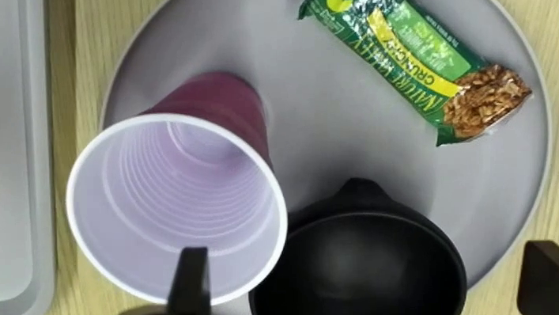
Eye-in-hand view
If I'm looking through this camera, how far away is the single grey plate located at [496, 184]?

Roughly 359 mm.

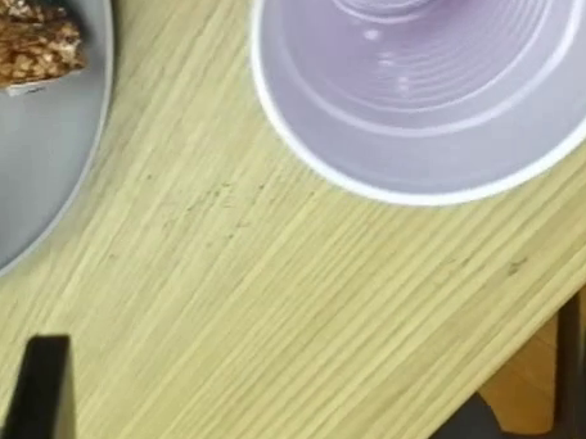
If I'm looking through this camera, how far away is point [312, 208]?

Roughly 394 mm.

